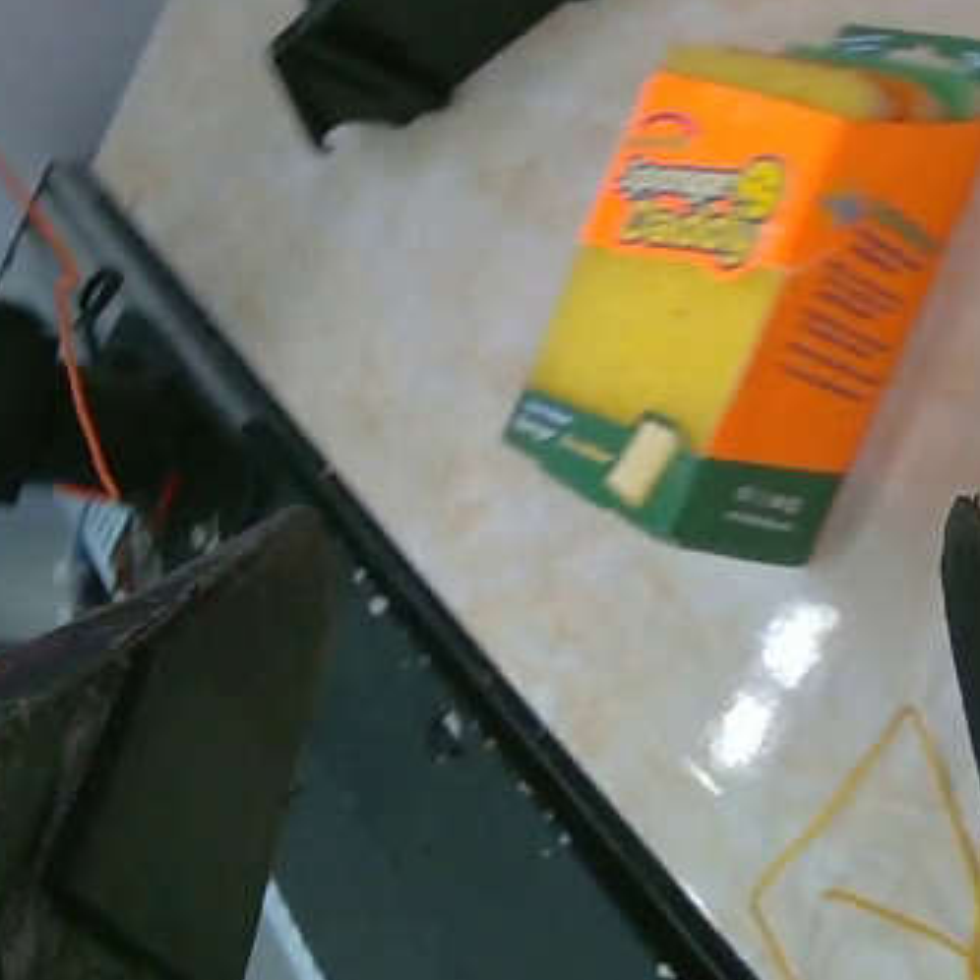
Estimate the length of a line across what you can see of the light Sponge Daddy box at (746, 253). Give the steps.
Real span ≈ 9.5 cm
Endpoints: (599, 188), (910, 325)
Apparent span = √((910 − 599)² + (325 − 188)²) = 340 px
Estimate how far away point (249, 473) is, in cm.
52.6
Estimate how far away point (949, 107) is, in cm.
31.1
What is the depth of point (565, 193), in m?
0.441
